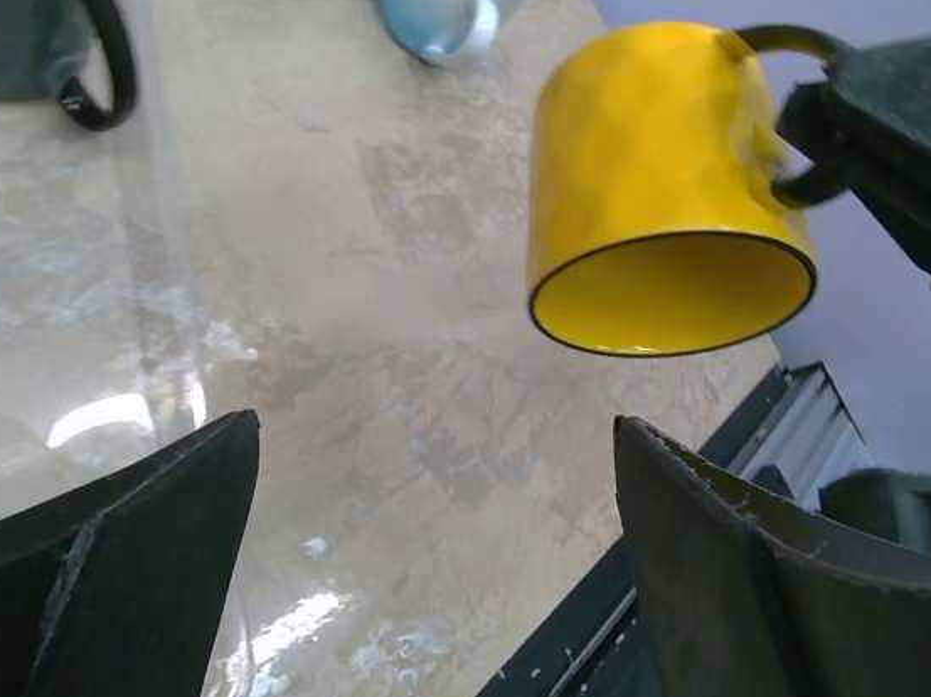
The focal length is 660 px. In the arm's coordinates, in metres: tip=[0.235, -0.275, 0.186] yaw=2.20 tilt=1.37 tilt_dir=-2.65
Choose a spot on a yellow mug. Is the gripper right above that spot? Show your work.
Yellow mug: at (667, 120)
Spot straight below the gripper: (203, 538)
Error right in the image: about 0.050 m
Error up in the image: about 0.090 m
Image right, in the arm's axes = (cos(yaw), sin(yaw)) = (cos(2.20), sin(2.20)) = (-0.589, 0.808)
Image up, in the arm's axes = (-sin(yaw), cos(yaw)) = (-0.808, -0.589)
Move = error right * image right + error up * image up = 0.050 * (-0.589, 0.808) + 0.090 * (-0.808, -0.589) = (-0.102, -0.013) m
Goal = tip + move = (0.235, -0.275) + (-0.102, -0.013) = (0.133, -0.288) m
Distance to move = sqrt((-0.102)^2 + (-0.013)^2) = 0.103 m
Lined up (within 0.02 m)? 0.103 >= 0.02, so no
